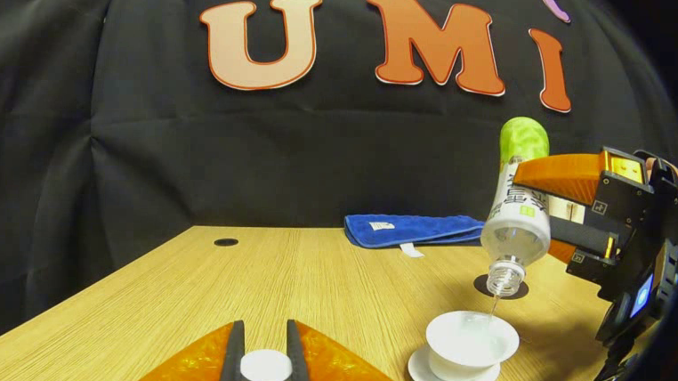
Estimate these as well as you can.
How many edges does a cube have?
A cube has twelve edges.
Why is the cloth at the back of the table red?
The cloth at the back of the table is blue, not red.
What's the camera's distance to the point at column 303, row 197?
About 27.7 inches
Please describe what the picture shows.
A robotic gripper on the right tips a clear bottle over a small white cup on a light wooden surface, while another gripper's fingers are visible at the bottom edge and large letters hang on a black backdrop.
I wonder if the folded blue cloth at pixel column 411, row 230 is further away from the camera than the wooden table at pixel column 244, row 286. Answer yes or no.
Yes
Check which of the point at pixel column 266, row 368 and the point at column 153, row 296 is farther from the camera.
The point at column 153, row 296
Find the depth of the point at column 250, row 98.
About 24.8 inches
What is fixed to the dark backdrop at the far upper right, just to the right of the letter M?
It is an orange letter I.
